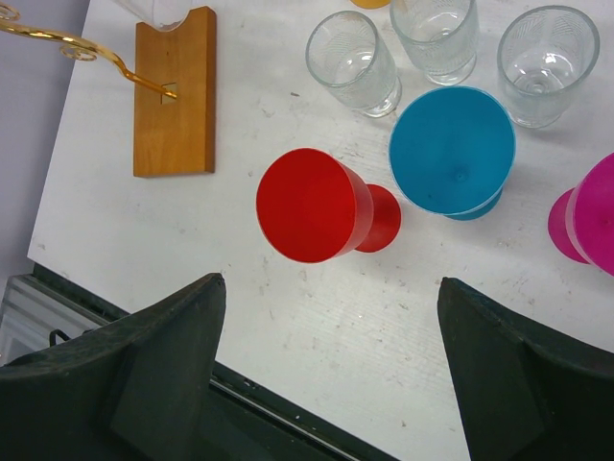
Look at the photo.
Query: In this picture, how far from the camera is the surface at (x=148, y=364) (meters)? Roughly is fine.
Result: Approx. 0.09 meters.
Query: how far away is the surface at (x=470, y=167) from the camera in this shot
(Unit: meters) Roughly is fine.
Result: Approx. 0.26 meters.
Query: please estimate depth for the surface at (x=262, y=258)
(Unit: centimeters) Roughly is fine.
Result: Approx. 52 centimeters.
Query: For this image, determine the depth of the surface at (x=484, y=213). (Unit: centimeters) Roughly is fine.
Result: Approx. 41 centimeters.
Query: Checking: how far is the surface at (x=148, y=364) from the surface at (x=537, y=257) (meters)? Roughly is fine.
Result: Approx. 0.39 meters.
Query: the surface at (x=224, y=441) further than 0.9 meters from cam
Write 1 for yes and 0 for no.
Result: 0
